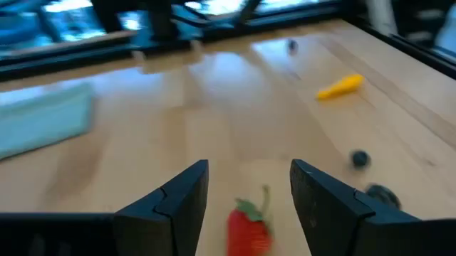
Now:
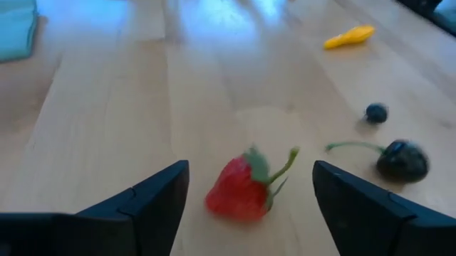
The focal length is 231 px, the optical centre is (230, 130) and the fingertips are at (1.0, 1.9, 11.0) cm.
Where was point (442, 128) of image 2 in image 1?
[423, 169]
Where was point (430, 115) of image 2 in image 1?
[414, 156]
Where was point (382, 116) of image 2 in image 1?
[363, 161]
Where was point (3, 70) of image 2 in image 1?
[70, 144]
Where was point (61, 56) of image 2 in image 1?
[110, 128]
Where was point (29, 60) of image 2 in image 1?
[88, 134]
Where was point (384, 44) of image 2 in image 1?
[374, 90]
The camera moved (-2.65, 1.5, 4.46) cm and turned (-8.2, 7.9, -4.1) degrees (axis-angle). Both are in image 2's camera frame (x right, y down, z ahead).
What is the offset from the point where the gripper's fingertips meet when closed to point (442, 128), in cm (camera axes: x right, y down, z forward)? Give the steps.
Same point in image 1: (423, 169)
Lens distortion: small
With the camera's turn undone = (423, 169) rotated by (8.2, -7.9, 4.1) degrees = (370, 145)
Parallax in x = 370 - 442 = -72 px
Pixels from centre = 370 - 230 = 140 px
Depth = (focal length * move right - pixels from centre * move ahead) / parallax = (231 * (-2.65) - 140 * 4.46) / (-72) = (-612.15 - 624.4) / (-72) = -1236.55 / (-72) = 17.2 cm
Right of the camera: about 16.0 cm
Down from the camera: about -0.1 cm
From the fingertips = (right, down, depth) - fingertips = (16.0, -0.1, 17.2) - (1.0, 1.9, 11.0) = (15.0, -2.0, 6.2) cm
Between the fingers? no
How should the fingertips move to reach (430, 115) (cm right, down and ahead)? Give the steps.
Same point in image 1: (414, 156)
Lens distortion: small
With the camera's turn undone = (414, 156) rotated by (8.2, -7.9, 4.1) degrees = (365, 133)
Parallax in x = 365 - 430 = -65 px
Pixels from centre = 365 - 230 = 135 px
Depth = (focal length * move right - pixels from centre * move ahead) / parallax = (231 * (-2.65) - 135 * 4.46) / (-65) = (-612.15 - 602.1) / (-65) = -1214.25 / (-65) = 18.7 cm
Right of the camera: about 16.5 cm
Down from the camera: about -1.2 cm
From the fingertips = (right, down, depth) - fingertips = (16.5, -1.2, 18.7) - (1.0, 1.9, 11.0) = (15.5, -3.1, 7.7) cm
Between the fingers? no
